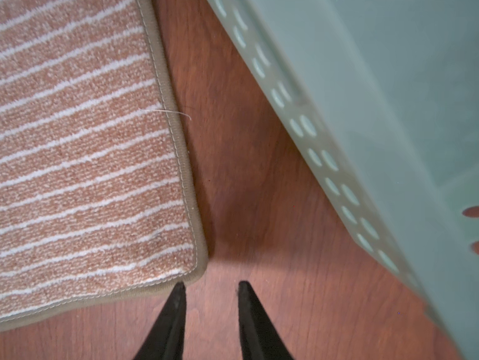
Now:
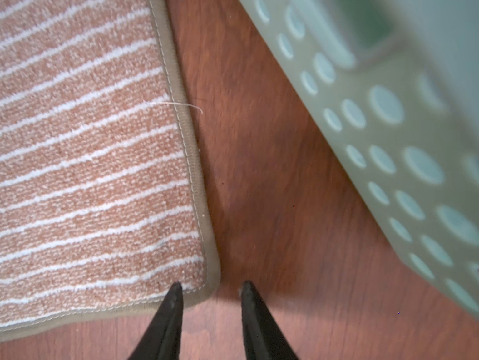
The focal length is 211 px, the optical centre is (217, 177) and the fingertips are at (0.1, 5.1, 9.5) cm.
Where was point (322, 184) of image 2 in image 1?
[292, 179]
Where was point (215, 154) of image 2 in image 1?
[202, 155]
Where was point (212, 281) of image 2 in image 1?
[200, 264]
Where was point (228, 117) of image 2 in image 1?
[213, 123]
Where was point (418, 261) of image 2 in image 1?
[361, 238]
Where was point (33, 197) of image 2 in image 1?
[35, 195]
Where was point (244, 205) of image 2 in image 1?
[227, 199]
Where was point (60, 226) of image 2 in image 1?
[62, 222]
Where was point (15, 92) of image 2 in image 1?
[16, 98]
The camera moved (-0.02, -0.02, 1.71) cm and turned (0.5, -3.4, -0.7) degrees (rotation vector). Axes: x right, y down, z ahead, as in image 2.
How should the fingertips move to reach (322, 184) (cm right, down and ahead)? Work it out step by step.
In image 1: (292, 179)
Lens distortion: small
Corrected for the turn = (292, 179) rotated by (-0.5, 3.4, 0.7) degrees = (306, 182)
Shift in x = 306 − 322 = -16 px
Pixels from centre = 306 − 217 = 89 px
Depth = (focal length × move right − pixels from centre × move ahead) ÷ shift = (211 × (-0.02) − 89 × 1.71) ÷ (-16) = (-4.22 − 152.19) ÷ (-16) = -156.41 ÷ (-16) = 9.8 cm
Right of the camera = (x − centre x) × depth ÷ focal length = (322 − 217) × 9.8 ÷ 211 = 4.9 cm
Down from the camera = (y − centre y) × depth ÷ focal length = (184 − 177) × 9.8 ÷ 211 = 0.3 cm
Offset = (right, down, depth) − fingertips = (4.9, 0.3, 9.8) − (0.1, 5.1, 9.5) = (4.8, -4.8, 0.3) cm
Is that point where the fingertips would close? no
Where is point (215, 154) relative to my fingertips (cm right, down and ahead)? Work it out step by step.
In image 1: (202, 155)
Lens distortion: small
Corrected for the turn = (202, 155) rotated by (-0.5, 3.4, 0.7) degrees = (215, 157)
Shift in y = 157 − 154 = 3 px, too small to triangulate
Estimated depth ≈ 10.8 cm
Right of the camera = (x − centre x) × depth ÷ focal length = (215 − 217) × 10.8 ÷ 211 = -0.1 cm
Down from the camera = (y − centre y) × depth ÷ focal length = (154 − 177) × 10.8 ÷ 211 = -1.2 cm
Offset = (right, down, depth) − fingertips = (-0.1, -1.2, 10.8) − (0.1, 5.1, 9.5) = (-0.2, -6.3, 1.3) cm
Is that point where the fingertips would close? no
